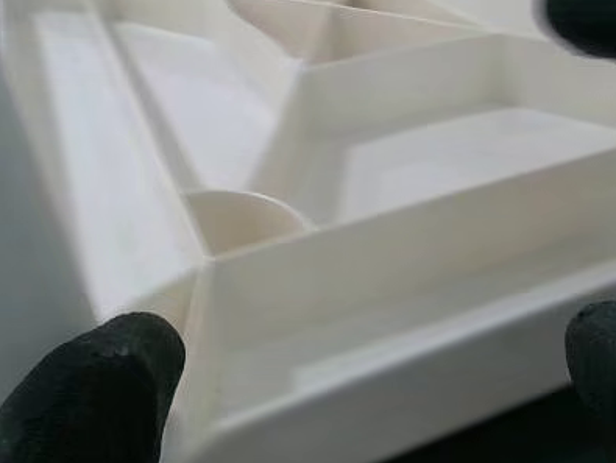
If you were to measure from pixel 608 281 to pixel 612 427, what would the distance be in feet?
0.206

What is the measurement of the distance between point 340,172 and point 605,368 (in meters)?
0.172

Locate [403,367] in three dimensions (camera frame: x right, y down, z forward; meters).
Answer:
(0.019, 0.028, 0.128)

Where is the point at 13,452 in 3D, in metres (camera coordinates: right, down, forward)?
(-0.029, 0.022, 0.062)

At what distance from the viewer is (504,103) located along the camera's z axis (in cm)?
28.9

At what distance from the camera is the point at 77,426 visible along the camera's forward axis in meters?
0.068

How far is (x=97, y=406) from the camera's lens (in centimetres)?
7.2

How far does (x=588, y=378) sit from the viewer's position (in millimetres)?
91

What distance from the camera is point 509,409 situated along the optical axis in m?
0.156

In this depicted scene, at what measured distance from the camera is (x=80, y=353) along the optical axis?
0.077 metres

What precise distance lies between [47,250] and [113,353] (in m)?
0.018

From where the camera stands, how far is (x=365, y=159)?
258 millimetres

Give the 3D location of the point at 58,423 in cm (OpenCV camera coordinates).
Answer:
(-2.6, 2.0, 6.7)

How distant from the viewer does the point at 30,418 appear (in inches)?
2.61

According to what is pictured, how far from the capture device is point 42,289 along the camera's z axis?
86mm
